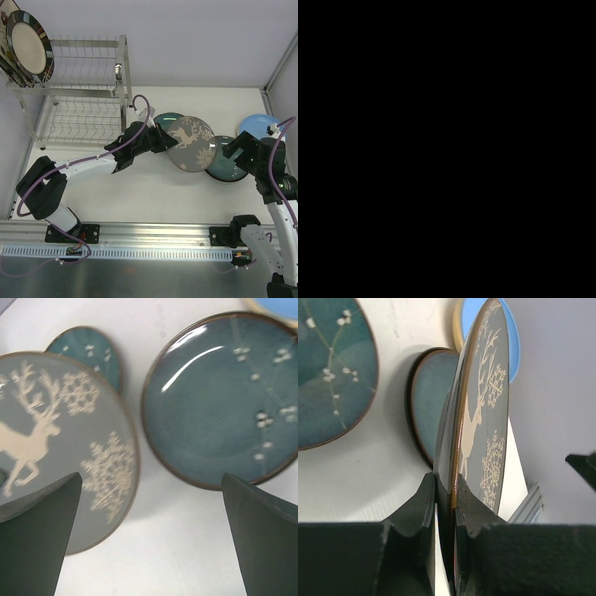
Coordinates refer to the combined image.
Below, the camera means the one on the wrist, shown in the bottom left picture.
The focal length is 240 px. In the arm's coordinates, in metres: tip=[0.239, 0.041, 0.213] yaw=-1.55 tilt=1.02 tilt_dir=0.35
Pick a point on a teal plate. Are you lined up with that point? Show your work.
Teal plate: pixel (231, 397)
Where the gripper would land if lowered vertically: (218, 470)
Gap right in the picture ~ 0.018 m
Gap up in the picture ~ 0.095 m
Picture right, in the arm's axes = (cos(yaw), sin(yaw)) = (cos(-1.55), sin(-1.55)) = (0.021, -1.000)
Picture up, in the arm's axes = (-sin(yaw), cos(yaw)) = (1.000, 0.021)
Move = gap right * picture right + gap up * picture up = 0.018 * (0.021, -1.000) + 0.095 * (1.000, 0.021) = (0.095, -0.016) m
Goal = tip + move = (0.239, 0.041) + (0.095, -0.016) = (0.334, 0.025) m
Length of the move = sqrt(0.095**2 + (-0.016)**2) = 0.096 m
Lined up (within 0.02 m)? 0.096 >= 0.02, so no
